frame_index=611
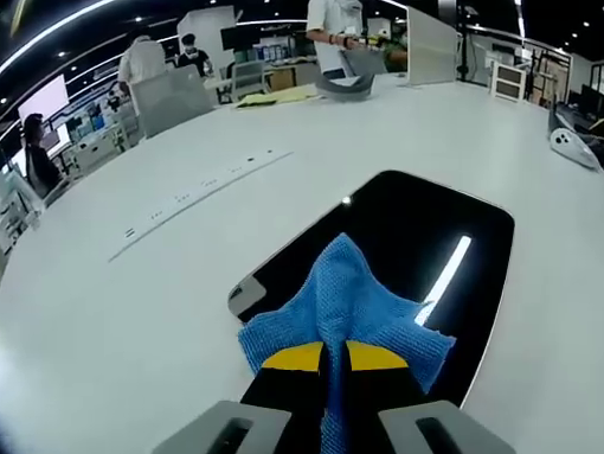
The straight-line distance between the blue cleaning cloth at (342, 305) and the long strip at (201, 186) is 26.2 cm.
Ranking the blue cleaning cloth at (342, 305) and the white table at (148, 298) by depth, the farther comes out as the white table.
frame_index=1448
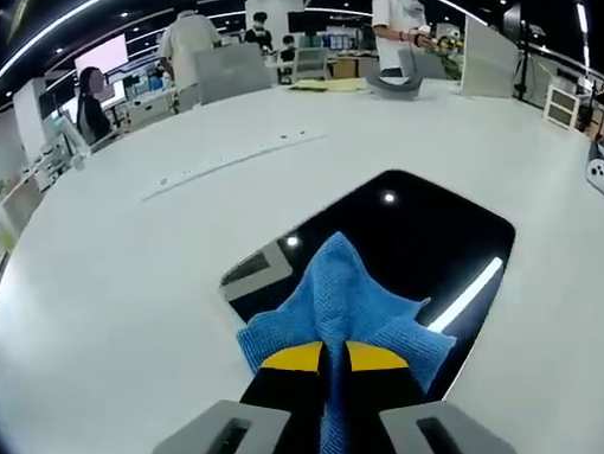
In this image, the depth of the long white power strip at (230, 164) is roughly 33.2 cm.
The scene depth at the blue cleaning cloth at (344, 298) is 13.0 cm.
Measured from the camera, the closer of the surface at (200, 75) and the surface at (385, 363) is the surface at (385, 363).
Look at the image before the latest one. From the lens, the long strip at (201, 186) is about 31.5 cm away.
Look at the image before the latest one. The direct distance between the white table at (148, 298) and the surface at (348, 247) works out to 16.9 cm.
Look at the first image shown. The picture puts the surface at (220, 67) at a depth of 406.7 cm.
